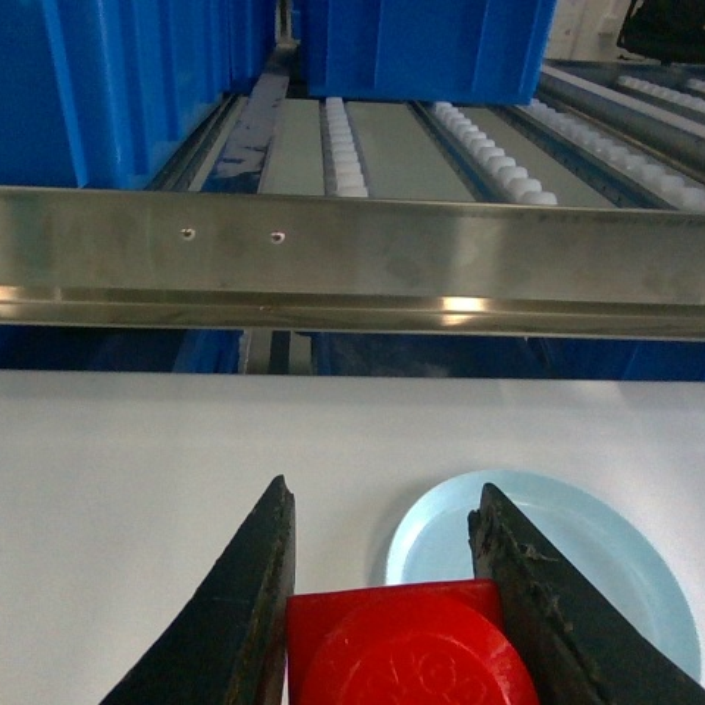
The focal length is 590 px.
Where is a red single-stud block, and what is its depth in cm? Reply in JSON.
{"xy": [401, 645], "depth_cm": 7.0}
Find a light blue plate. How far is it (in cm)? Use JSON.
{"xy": [617, 558], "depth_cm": 39.1}
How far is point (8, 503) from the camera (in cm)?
39.8
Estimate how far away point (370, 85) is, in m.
0.776
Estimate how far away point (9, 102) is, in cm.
32.8
